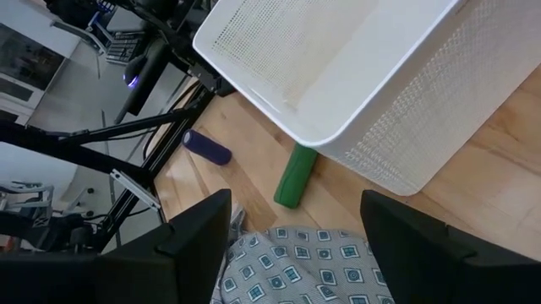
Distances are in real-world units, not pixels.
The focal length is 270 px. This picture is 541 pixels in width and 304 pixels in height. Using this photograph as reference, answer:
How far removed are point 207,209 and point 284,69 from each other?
410 millimetres

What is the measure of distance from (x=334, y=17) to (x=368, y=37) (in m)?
0.067

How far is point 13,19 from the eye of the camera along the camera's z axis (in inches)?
166.13

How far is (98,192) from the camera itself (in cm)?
344.7

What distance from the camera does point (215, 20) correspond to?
378mm

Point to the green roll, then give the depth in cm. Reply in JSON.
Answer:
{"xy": [295, 176], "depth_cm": 42.0}

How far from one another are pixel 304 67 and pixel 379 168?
29.5 cm

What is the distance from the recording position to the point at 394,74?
0.161 metres

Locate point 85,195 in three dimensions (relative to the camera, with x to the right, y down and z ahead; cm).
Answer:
(-250.5, 55.8, 368.1)

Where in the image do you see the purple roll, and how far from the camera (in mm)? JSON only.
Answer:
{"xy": [207, 148], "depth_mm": 540}

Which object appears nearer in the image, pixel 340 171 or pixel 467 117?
pixel 467 117

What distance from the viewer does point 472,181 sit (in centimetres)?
30.1

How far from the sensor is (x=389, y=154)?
0.223 metres

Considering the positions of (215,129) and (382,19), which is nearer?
(382,19)

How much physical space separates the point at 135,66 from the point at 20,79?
17.144ft

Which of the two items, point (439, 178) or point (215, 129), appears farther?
point (215, 129)

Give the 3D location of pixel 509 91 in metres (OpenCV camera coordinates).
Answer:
(0.262, -0.069, 0.299)

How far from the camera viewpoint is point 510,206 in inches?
10.75

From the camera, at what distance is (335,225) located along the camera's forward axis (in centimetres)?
38.2
